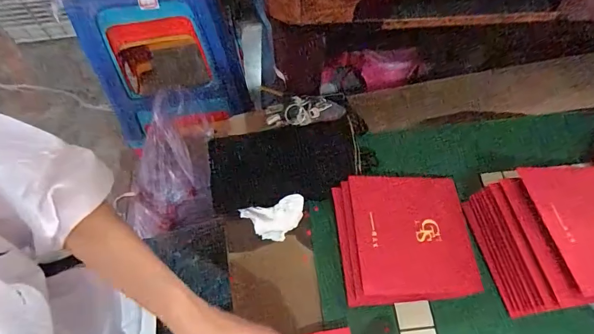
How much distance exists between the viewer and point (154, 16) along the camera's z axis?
0.708 meters

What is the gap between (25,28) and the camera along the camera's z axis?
1.224 metres

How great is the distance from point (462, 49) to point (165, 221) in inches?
26.34

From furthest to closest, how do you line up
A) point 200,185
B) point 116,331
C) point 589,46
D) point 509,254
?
point 200,185 → point 589,46 → point 116,331 → point 509,254

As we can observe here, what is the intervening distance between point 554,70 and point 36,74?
1.587 m

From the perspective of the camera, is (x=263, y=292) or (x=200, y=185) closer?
(x=263, y=292)

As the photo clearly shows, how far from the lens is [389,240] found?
43.1 cm

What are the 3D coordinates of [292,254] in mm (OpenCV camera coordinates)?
(-6, 107, 458)

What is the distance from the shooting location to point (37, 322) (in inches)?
13.26

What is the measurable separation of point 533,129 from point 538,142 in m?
0.022

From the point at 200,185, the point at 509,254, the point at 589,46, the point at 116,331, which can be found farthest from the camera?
the point at 200,185

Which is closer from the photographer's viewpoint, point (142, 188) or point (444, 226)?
point (444, 226)

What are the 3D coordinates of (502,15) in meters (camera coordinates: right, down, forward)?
(0.238, -0.175, 0.432)

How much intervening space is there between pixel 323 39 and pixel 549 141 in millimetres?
337

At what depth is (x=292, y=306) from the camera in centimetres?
44.6

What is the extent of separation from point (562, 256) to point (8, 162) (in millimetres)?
523

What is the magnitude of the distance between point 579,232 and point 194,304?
0.392 metres

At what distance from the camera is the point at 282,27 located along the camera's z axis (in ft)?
1.456

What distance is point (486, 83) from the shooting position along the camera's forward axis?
1.821ft

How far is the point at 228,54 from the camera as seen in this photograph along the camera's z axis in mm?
823

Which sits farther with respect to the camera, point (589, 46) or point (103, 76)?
point (103, 76)

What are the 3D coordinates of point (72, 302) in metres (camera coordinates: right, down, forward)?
(-0.268, 0.161, 0.444)

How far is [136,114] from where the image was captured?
2.912 feet
